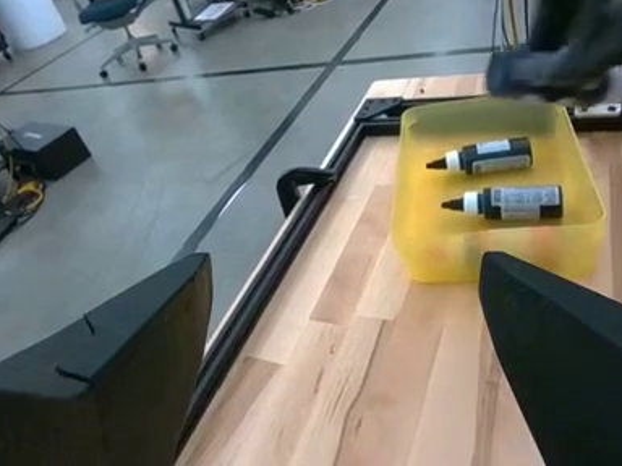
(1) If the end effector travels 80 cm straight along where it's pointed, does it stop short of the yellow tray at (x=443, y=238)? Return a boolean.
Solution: false
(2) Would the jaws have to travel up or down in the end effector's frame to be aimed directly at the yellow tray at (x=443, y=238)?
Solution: down
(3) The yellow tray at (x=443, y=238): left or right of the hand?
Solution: right
